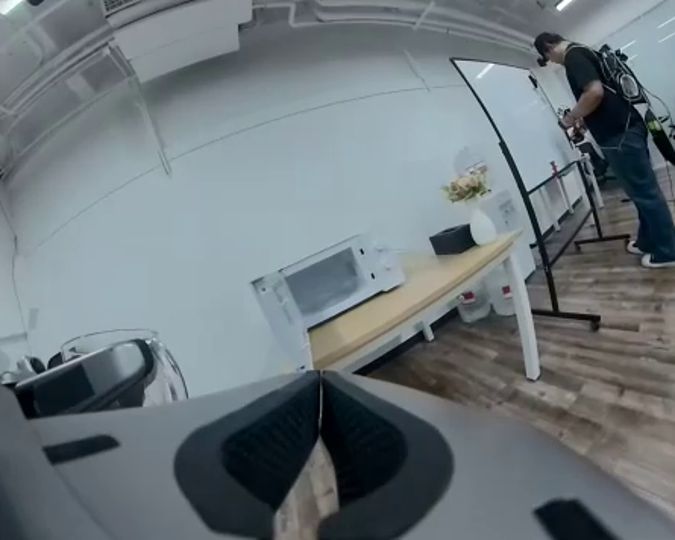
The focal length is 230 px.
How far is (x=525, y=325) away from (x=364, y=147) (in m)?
1.676

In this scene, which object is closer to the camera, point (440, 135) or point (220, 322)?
point (220, 322)

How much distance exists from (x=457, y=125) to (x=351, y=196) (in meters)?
1.532

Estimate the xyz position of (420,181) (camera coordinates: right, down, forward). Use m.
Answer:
(0.745, -0.775, 1.897)

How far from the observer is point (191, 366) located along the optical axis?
4.715ft

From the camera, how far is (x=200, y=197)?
1.452 m

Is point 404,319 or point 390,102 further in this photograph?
point 390,102

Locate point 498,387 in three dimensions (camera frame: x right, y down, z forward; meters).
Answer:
(0.860, 0.626, 1.028)

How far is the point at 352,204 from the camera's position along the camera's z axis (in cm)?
174.3

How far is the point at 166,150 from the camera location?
1.369 meters

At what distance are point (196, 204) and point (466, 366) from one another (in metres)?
2.142

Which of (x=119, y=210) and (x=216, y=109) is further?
(x=216, y=109)

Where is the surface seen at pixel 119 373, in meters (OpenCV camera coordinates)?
(-0.119, 0.059, 0.089)

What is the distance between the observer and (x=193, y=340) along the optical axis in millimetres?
1443

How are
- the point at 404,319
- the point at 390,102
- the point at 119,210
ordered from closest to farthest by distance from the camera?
1. the point at 404,319
2. the point at 119,210
3. the point at 390,102

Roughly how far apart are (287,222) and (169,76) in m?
1.811

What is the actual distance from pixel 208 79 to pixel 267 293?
2194 mm

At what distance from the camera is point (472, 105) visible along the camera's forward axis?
2.126 metres

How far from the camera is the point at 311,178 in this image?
5.458 ft

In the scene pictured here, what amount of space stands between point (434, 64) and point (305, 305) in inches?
120.58

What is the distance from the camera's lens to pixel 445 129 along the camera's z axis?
6.543 feet

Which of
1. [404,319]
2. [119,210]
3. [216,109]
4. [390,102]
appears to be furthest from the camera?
[390,102]

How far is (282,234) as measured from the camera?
1.610 m
